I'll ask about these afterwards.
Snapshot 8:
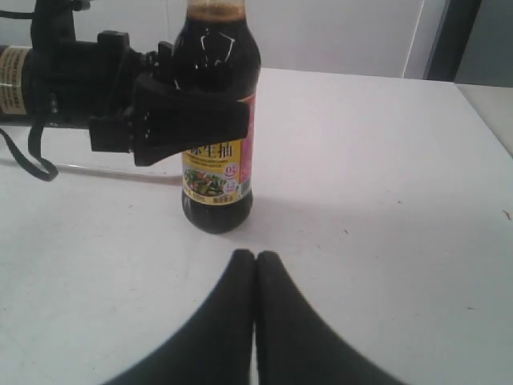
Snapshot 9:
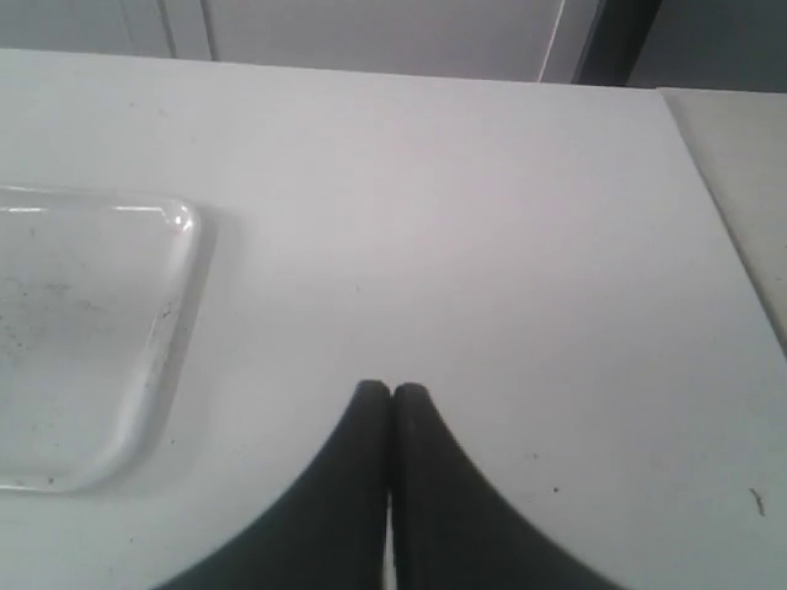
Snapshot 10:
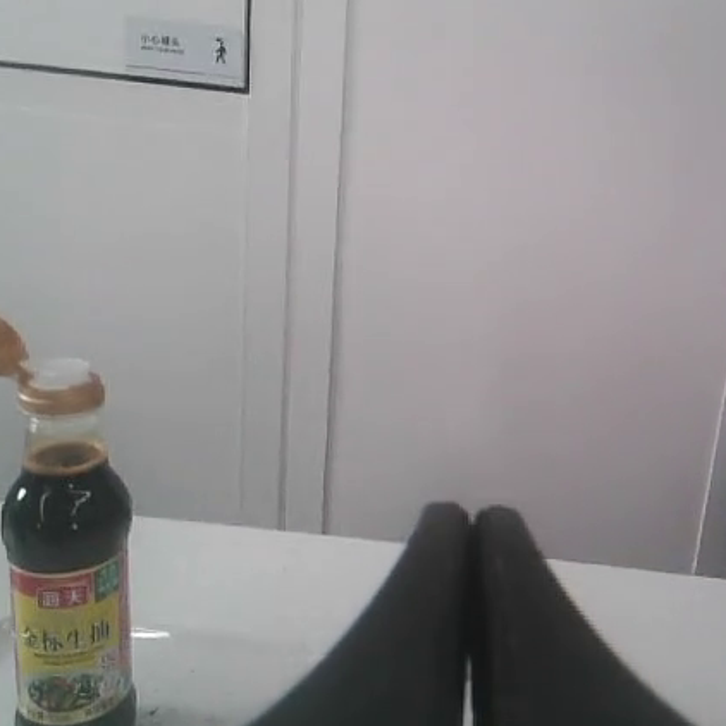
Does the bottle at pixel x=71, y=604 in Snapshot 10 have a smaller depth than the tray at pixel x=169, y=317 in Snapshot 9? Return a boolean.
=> false
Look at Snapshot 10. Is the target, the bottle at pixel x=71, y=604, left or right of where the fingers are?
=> left
